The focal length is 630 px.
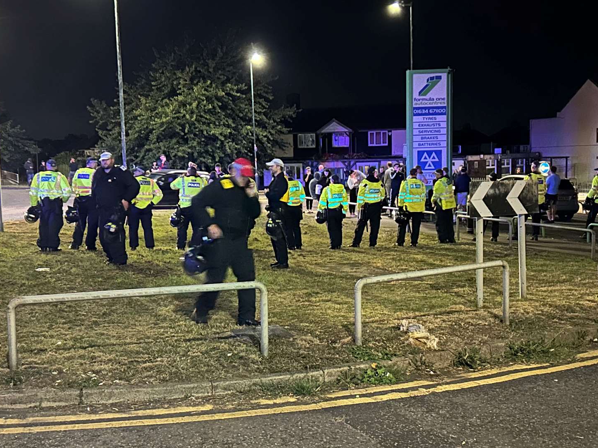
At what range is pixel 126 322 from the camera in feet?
23.3

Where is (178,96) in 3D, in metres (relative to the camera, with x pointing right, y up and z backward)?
(-7.34, 7.78, -38.59)

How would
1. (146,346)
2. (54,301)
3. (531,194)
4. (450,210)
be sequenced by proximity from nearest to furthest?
(54,301) → (146,346) → (531,194) → (450,210)

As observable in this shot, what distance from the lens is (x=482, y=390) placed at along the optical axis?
5094 mm

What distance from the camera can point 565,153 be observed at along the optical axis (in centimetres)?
5447

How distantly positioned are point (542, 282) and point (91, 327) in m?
6.26

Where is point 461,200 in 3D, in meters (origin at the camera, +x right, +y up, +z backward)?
(5.40, 0.77, -20.96)

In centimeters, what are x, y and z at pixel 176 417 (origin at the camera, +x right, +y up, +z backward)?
(-89, -140, -458)

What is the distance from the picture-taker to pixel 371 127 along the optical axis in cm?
5573

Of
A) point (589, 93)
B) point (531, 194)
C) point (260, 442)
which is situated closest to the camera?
point (260, 442)

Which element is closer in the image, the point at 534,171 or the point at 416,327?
the point at 416,327

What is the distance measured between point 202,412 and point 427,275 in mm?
2640

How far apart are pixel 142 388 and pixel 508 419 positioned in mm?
2763

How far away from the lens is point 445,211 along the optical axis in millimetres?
13873

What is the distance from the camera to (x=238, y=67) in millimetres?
41720

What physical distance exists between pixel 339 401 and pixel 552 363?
2.23m

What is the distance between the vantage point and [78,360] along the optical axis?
5.66m

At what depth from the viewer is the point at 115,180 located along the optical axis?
1044 cm

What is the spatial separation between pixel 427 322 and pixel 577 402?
7.37 ft

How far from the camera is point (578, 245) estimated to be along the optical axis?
13.3 metres

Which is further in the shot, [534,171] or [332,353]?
[534,171]

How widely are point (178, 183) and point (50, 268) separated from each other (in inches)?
131
